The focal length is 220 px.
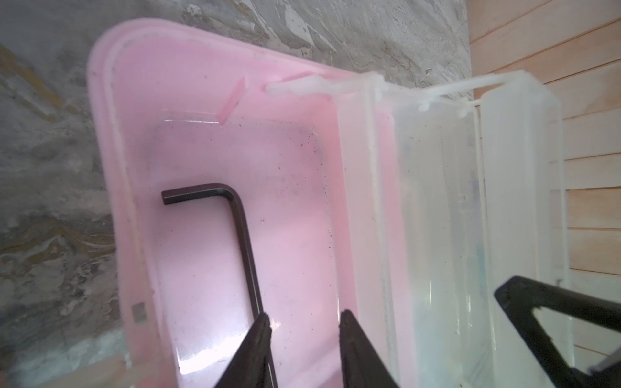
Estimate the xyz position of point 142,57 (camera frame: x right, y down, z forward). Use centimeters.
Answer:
(-5.9, -4.9, 7.9)

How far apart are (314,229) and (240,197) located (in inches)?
2.83

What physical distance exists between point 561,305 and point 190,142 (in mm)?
211

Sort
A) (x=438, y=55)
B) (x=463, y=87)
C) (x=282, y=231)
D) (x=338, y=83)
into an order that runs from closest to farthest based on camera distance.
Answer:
(x=338, y=83) < (x=463, y=87) < (x=282, y=231) < (x=438, y=55)

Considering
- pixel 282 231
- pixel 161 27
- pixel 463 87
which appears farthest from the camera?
pixel 282 231

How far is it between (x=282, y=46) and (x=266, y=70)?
10.4 cm

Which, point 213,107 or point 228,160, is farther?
point 228,160

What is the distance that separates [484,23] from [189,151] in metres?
0.63

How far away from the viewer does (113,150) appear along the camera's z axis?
0.07m

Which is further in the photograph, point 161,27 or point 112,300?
point 112,300

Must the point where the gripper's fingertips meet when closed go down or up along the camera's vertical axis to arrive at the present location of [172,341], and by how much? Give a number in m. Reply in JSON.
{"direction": "down", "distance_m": 0.030}

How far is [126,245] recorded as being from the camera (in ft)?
0.23

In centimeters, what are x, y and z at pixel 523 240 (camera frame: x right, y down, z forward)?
(12.1, 2.1, 12.0)

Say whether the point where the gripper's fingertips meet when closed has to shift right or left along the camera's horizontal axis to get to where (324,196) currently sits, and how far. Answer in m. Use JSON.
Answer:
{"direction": "right", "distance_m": 0.019}

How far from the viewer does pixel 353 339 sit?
0.246 ft

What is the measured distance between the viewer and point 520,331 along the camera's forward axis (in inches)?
4.22

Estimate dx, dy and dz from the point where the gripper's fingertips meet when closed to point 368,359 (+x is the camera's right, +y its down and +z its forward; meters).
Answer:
(0.020, -0.005, -0.027)

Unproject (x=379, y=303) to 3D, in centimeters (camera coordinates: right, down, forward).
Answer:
(3.6, 4.7, 10.5)

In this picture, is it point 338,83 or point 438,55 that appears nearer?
point 338,83

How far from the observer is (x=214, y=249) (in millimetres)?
147

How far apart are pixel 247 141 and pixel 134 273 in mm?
113

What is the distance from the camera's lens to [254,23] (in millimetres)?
174

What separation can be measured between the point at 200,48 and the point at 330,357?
235 millimetres

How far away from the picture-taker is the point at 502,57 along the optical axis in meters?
0.44

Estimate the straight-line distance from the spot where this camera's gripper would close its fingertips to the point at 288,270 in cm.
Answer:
8.6

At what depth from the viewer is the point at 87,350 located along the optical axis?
0.12m

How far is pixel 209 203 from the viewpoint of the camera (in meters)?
0.15
